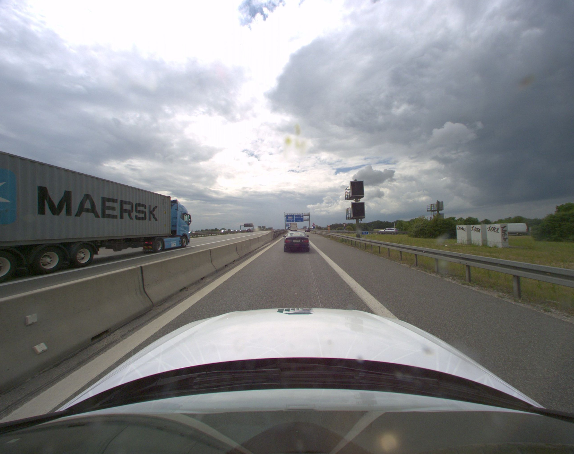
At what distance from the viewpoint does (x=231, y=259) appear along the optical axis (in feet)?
33.0

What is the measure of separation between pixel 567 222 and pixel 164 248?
1410 inches

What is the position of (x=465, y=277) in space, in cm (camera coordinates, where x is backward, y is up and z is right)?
(-616, -143, 519)

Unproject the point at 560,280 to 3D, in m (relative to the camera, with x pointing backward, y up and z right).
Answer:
(-3.80, -0.95, 4.96)

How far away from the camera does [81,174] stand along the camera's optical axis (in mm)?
9380

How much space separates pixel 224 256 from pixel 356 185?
58.7 ft

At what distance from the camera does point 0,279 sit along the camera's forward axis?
6.76 meters

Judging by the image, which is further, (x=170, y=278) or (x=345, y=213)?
(x=345, y=213)

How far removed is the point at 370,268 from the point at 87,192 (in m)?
12.3

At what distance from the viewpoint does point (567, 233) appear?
2002 cm

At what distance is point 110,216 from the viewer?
35.8ft

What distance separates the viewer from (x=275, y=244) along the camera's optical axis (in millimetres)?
20525

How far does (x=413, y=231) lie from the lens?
110 feet

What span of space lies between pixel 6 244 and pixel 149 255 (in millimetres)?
6627

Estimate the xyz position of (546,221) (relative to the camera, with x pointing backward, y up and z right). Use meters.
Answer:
(-21.34, 0.52, 26.40)

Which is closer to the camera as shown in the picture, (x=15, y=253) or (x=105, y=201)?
(x=15, y=253)

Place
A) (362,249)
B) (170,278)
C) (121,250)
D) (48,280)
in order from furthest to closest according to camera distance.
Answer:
(362,249), (121,250), (48,280), (170,278)

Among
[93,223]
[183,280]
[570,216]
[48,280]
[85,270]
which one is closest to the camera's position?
[183,280]

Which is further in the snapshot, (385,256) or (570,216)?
(570,216)

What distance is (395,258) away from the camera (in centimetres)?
1046

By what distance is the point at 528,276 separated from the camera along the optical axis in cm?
430

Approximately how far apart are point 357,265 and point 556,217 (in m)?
27.0

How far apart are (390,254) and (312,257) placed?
4321mm
